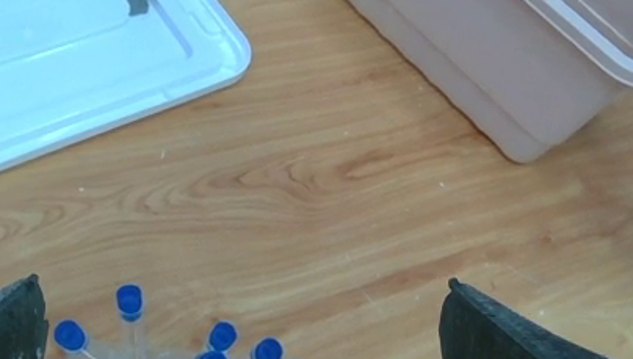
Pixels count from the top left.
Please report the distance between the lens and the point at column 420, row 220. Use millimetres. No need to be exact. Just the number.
521

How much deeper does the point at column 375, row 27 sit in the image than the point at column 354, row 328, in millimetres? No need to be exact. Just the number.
155

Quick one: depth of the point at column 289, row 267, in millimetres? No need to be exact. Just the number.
464

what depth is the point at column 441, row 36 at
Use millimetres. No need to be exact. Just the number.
555

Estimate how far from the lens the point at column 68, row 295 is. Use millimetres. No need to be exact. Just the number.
405

